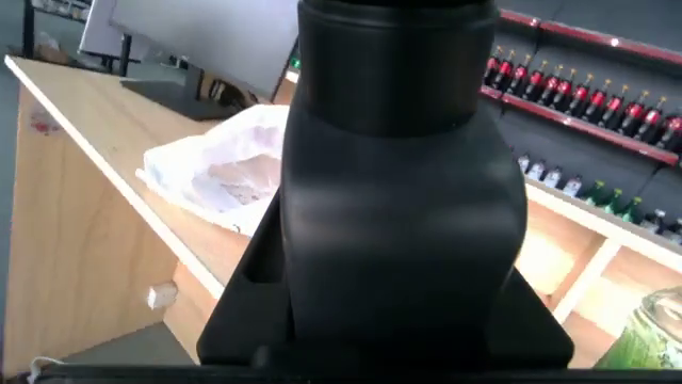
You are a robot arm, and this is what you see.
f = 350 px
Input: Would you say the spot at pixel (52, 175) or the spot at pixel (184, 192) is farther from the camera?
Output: spot at pixel (52, 175)
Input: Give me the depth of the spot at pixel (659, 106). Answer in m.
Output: 1.474
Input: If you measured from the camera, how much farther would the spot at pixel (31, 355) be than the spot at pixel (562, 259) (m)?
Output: 0.486
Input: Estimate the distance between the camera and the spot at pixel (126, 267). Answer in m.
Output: 1.194
